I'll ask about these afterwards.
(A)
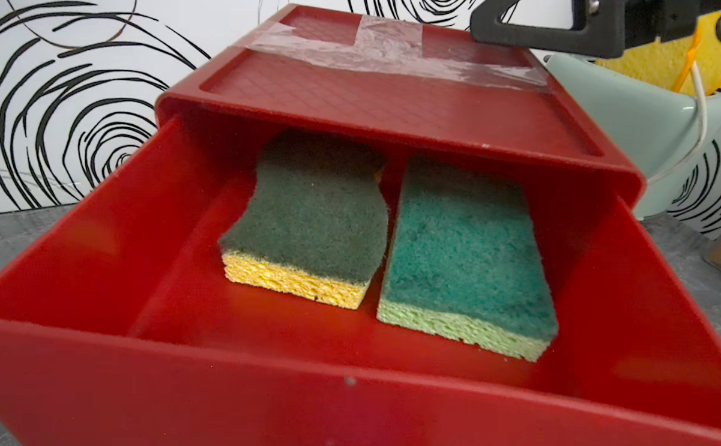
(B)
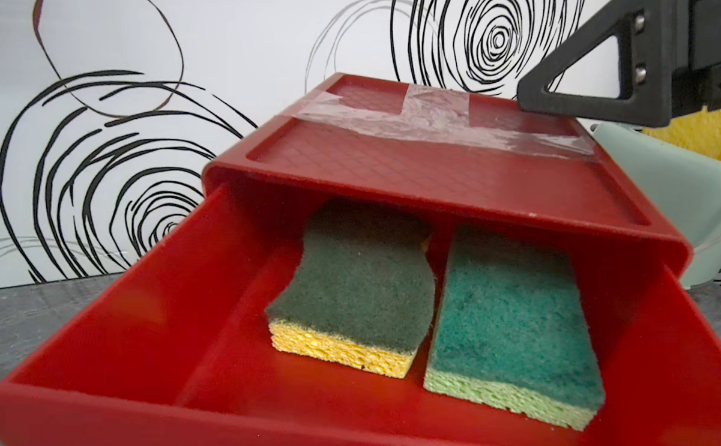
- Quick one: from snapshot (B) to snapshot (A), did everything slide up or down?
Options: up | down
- up
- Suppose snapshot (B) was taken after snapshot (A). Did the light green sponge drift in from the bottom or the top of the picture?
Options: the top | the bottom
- the top
